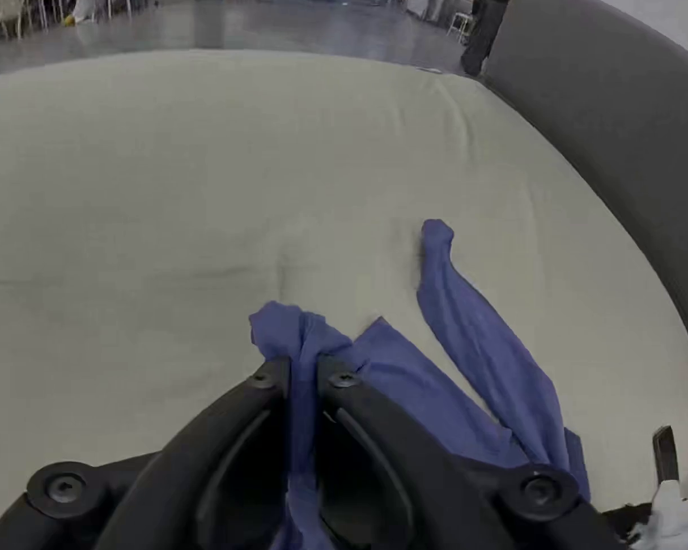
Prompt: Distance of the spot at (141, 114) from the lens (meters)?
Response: Measured from the camera, the spot at (141, 114) is 0.533 m away.

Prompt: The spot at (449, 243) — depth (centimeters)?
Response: The spot at (449, 243) has a depth from the camera of 46.8 cm.

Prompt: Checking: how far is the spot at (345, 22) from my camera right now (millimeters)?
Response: From where the picture was taken, the spot at (345, 22) is about 3519 mm away.

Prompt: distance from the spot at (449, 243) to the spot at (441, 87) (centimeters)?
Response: The Euclidean distance from the spot at (449, 243) to the spot at (441, 87) measures 76.6 cm.

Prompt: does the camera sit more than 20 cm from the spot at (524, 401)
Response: Yes

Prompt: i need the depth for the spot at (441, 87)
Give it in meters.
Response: The distance between the lens and the spot at (441, 87) is 0.939 m.

